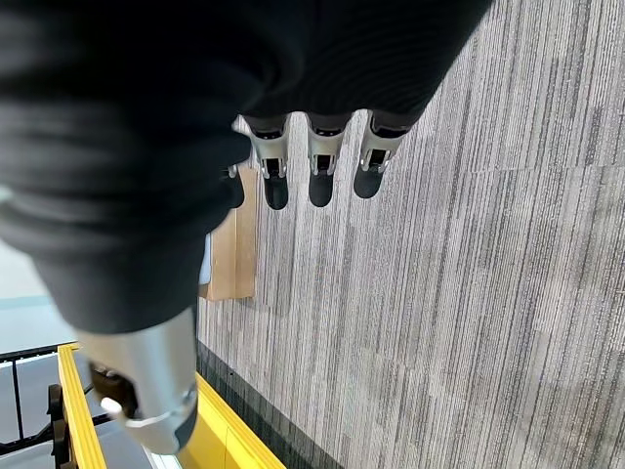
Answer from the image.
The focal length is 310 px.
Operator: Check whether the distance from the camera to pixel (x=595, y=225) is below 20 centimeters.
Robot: No.
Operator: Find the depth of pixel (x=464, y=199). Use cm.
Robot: 52.5 centimeters, roughly.
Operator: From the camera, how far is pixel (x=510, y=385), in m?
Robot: Roughly 0.499 meters from the viewpoint.
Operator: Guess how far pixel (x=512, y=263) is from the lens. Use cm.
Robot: 48.4 centimeters from the camera.
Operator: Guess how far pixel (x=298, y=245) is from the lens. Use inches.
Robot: I'd estimate 33.1 inches.
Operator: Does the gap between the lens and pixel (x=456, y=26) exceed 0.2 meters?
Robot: No.
